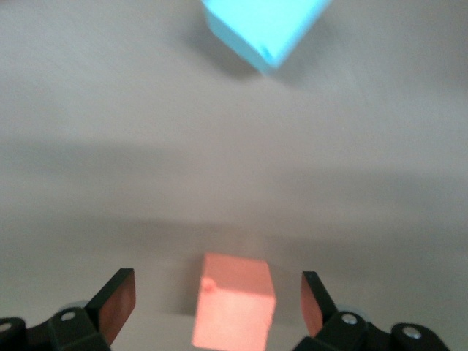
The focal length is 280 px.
Is the gripper going to be short of the small matte orange-pink foam cube at (x=236, y=305) even after moving 100 mm in the direction it points? Answer yes or no.

No.

Is the gripper going to be short of the light blue block at (x=262, y=29) even after moving 60 mm in the direction it points? Answer yes or no.

No.

Are you pointing at the small matte orange-pink foam cube at (x=236, y=305) closely enough that the miss is under 20 mm? Answer yes or no.

No.

how much to move the arm left or right and up or down so it lines up with the light blue block at (x=262, y=29)
I need it in mm.

right: 26; up: 153

